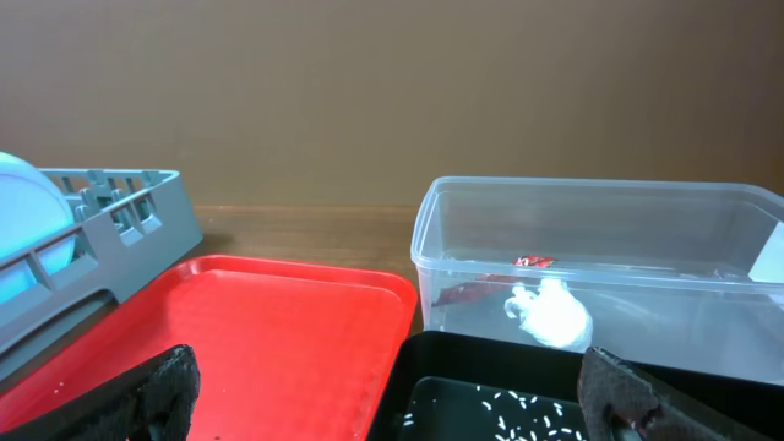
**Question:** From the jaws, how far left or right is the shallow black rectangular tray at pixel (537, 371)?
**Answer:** 0.111 m right

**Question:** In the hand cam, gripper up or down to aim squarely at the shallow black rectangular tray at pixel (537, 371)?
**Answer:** Down

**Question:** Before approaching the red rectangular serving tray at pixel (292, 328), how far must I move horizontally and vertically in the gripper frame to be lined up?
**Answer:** 0.094 m left, then 0.184 m down

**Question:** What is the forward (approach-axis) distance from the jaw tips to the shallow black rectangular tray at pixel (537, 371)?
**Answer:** Approx. 0.153 m

